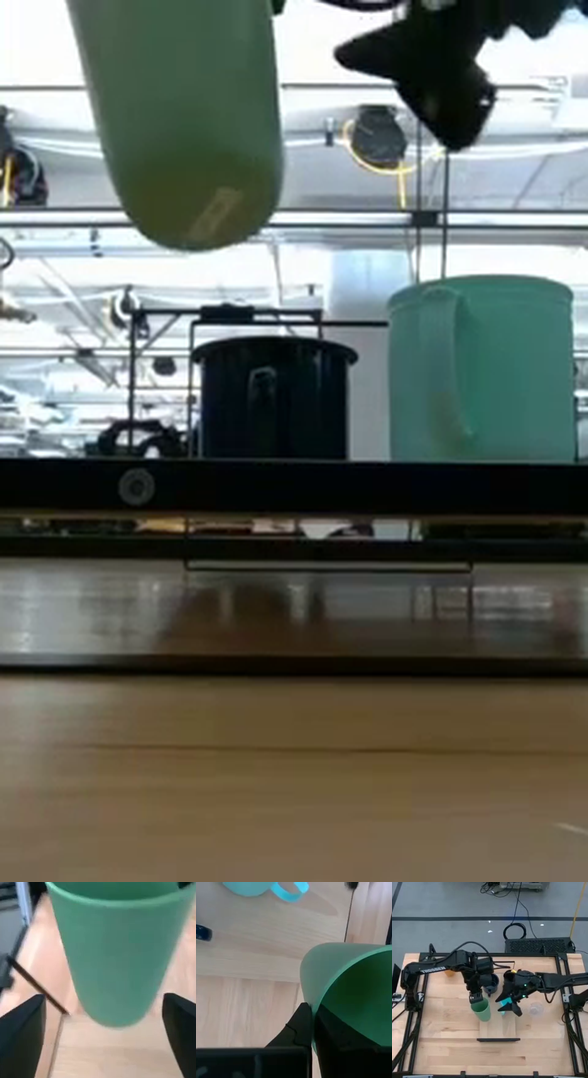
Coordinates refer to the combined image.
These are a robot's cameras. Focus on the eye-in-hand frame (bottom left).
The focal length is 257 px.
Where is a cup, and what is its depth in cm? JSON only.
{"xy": [116, 927], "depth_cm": 11.9}
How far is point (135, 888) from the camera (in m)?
0.176
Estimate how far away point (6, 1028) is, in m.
0.073
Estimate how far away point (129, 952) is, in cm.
13.2
